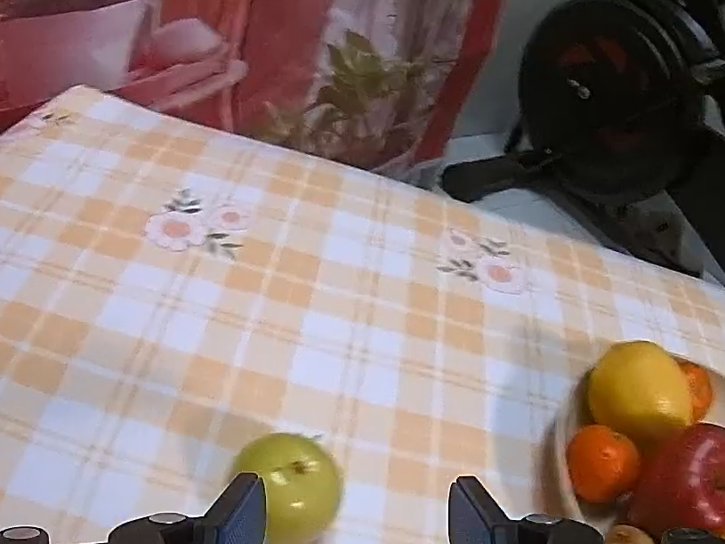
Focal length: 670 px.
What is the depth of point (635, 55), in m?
1.207
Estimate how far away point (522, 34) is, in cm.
147.4
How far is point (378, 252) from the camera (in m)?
0.427
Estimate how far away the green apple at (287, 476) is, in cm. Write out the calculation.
Actual span ~ 4.5 cm
Opposite edges: (268, 434), (316, 536)
Span in pixels = sqrt((316 - 268)**2 + (536 - 434)**2) = 113 px
Depth = focal length * actual span / span in pixels = 670 * 4.5 / 113 = 26.7 cm
